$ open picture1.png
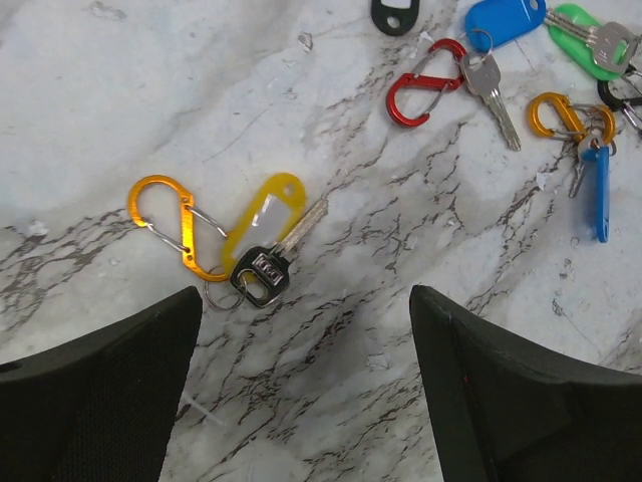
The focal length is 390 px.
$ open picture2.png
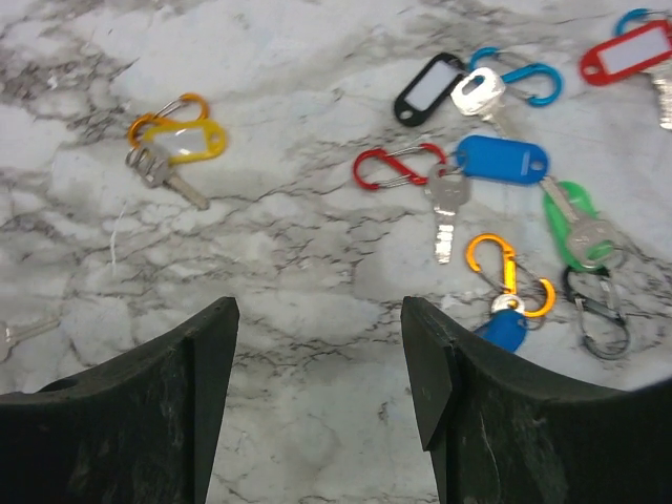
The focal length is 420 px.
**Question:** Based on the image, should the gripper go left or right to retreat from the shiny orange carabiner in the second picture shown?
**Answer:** Left.

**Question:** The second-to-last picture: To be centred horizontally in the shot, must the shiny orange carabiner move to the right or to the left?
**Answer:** Right.

